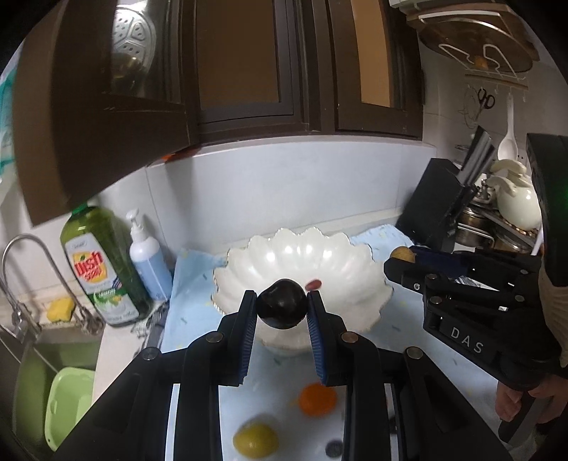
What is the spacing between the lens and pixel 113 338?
0.291m

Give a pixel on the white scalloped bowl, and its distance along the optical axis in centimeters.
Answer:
[337, 259], 42.0 centimeters

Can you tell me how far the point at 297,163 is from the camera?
16.18 inches

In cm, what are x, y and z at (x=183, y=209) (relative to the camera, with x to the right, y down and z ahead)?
(-18.4, -6.0, 37.6)

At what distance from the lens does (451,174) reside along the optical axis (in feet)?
1.134

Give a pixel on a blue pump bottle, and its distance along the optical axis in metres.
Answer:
[149,255], 0.323 metres

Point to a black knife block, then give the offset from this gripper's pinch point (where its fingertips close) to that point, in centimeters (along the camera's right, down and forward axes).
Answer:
(437, 209), offset (35.9, -10.7, 27.6)

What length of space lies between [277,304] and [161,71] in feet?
1.181

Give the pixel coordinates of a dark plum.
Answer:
[282,307]

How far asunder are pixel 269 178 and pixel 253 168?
0.128ft

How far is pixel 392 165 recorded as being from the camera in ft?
1.612

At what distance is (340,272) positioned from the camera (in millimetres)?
405

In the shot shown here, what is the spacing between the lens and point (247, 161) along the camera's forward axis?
14.85 inches

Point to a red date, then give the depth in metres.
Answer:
[313,284], 0.381 metres

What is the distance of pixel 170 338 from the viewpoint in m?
0.297

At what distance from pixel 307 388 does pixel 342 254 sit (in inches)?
10.57

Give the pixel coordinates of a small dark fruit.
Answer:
(334, 448)

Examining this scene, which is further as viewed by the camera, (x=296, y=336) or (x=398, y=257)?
(x=296, y=336)

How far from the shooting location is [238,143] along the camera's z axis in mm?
389

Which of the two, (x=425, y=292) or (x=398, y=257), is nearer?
(x=425, y=292)

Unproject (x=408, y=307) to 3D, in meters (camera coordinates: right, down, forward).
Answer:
(0.226, 0.118, 0.329)

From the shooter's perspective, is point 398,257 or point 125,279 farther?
point 125,279

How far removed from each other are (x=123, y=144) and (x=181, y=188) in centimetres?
23.2
